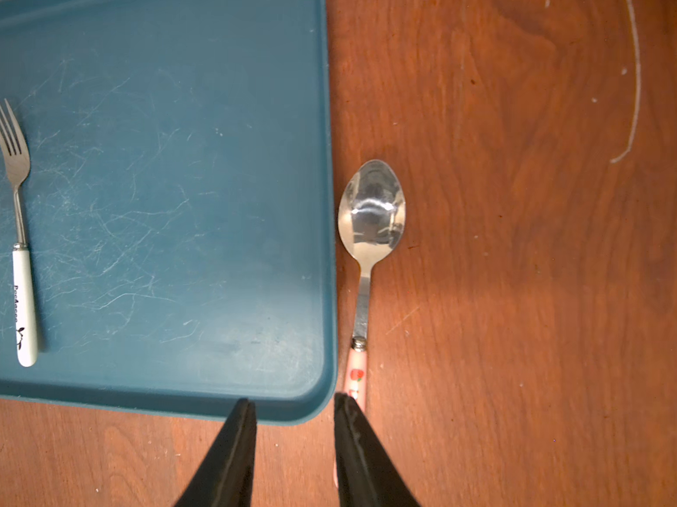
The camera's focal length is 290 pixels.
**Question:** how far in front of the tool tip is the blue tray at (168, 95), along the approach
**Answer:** 14.6 centimeters.

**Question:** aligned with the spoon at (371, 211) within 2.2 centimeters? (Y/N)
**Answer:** N.

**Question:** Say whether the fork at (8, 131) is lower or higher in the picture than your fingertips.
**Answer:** Higher.

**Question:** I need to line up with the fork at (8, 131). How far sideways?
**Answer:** Left: 21.4 centimeters.

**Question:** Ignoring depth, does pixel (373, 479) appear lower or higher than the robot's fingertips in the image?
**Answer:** Lower.

